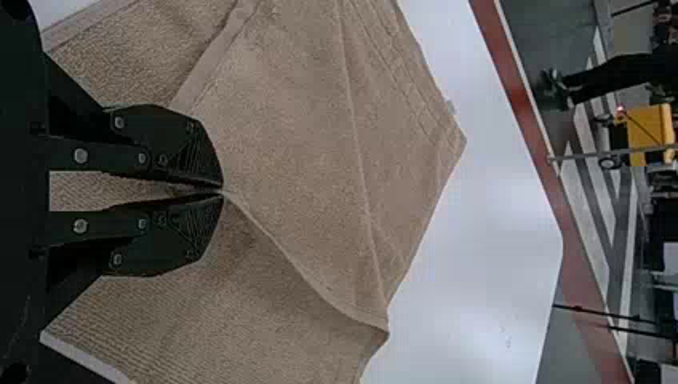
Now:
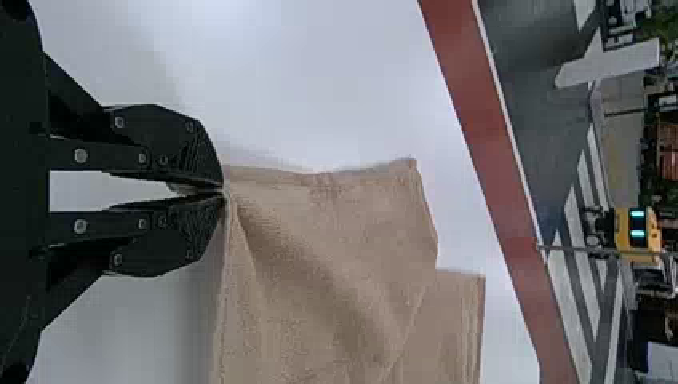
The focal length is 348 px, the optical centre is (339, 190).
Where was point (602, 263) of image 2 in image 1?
[615, 173]
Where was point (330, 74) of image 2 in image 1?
out of view
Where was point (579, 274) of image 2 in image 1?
[593, 184]
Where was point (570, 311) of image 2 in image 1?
[585, 220]
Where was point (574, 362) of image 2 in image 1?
[593, 268]
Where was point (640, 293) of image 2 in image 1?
[655, 196]
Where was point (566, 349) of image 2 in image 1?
[584, 257]
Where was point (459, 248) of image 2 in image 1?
[473, 109]
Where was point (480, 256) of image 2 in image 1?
[495, 121]
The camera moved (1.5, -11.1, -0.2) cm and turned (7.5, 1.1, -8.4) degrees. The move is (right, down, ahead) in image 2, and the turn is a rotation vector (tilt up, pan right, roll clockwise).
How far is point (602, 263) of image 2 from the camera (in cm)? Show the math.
Match in image 1: (615, 173)
Lens distortion: small
With the camera's turn undone = (615, 173) rotated by (-7.5, -1.1, 8.4) degrees = (603, 258)
Shift in y = 258 - 263 = -5 px, too small to triangulate
Depth: about 528.1 cm
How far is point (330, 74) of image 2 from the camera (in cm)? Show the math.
Match in image 1: out of view, so can't triangulate
Depth: about 35.2 cm
